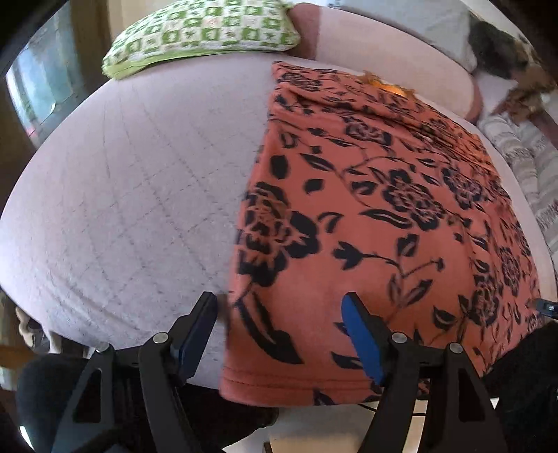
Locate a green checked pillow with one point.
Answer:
(202,35)

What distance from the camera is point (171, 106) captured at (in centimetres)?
22.0

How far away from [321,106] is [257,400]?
30.1 centimetres

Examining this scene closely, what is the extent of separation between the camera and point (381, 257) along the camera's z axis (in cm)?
13.6

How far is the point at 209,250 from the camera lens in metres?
0.130

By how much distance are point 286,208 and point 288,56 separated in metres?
0.524

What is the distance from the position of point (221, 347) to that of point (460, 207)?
0.260 meters

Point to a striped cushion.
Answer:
[523,160]

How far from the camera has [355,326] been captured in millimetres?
91

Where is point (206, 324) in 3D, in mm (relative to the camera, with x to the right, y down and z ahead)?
(-35, 41, 93)

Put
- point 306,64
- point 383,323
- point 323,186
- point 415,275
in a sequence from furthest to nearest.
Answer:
point 306,64, point 323,186, point 415,275, point 383,323

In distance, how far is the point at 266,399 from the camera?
0.090 m

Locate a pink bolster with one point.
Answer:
(384,52)

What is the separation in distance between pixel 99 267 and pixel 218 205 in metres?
0.103

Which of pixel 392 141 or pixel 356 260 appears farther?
pixel 392 141

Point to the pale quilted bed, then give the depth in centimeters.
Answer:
(122, 195), 14.5 centimeters

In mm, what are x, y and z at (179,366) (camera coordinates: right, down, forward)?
(-36, 47, 62)

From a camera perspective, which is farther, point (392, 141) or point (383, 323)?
point (392, 141)

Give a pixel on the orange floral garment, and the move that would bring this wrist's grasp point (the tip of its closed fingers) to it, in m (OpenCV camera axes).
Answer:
[377,209], offset (0.078, -0.058, 0.027)

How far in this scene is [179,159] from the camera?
0.167m

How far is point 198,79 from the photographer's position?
0.273 metres

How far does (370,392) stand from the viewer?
0.094 meters
